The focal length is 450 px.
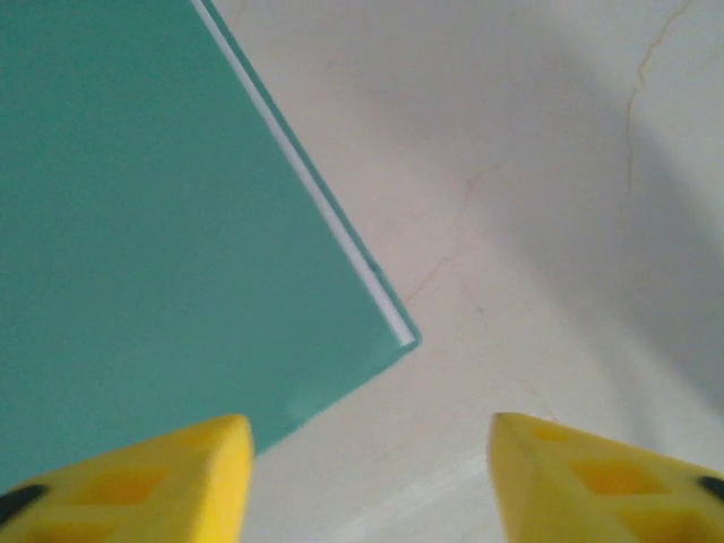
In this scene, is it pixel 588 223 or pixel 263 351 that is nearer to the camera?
pixel 263 351

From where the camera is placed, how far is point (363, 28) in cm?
27.4

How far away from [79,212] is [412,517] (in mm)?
249

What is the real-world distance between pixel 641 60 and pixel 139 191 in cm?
32.7

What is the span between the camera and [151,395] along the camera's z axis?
0.775 feet

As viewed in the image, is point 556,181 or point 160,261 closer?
point 160,261

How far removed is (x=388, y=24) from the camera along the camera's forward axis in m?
0.276

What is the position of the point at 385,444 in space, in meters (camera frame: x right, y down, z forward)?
(0.013, 0.096, 0.247)

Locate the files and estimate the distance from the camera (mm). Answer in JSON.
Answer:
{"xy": [338, 232], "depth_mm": 257}

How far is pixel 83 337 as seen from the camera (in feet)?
0.773

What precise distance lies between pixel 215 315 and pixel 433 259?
5.03 inches

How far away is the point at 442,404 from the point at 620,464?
0.188m

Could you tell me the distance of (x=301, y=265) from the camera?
25.2 centimetres

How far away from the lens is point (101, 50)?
254mm

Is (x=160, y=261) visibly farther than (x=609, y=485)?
Yes

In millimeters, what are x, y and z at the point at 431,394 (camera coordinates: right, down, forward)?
(39, 70, 253)

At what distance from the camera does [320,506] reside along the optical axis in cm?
24.0

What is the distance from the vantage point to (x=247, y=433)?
0.094 metres
